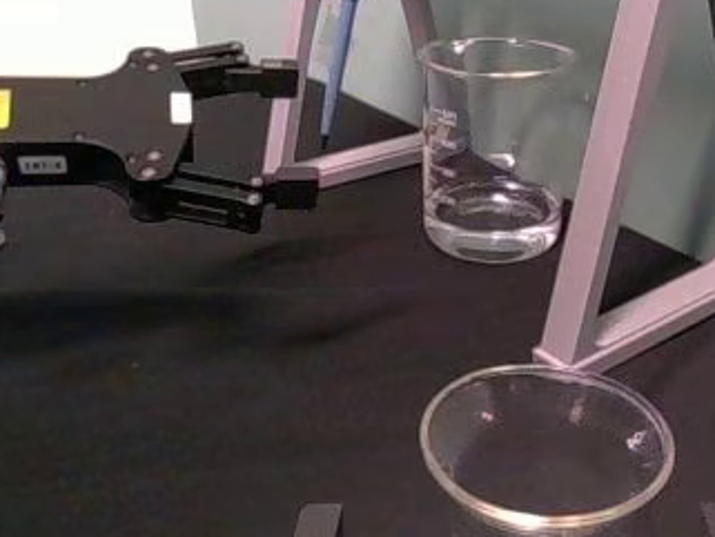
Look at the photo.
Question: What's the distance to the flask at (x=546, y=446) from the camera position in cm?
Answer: approx. 18.6 centimetres

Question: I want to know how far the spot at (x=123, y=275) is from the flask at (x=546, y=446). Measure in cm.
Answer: approx. 38.5 centimetres

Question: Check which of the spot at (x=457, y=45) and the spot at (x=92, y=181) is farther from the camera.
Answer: the spot at (x=457, y=45)

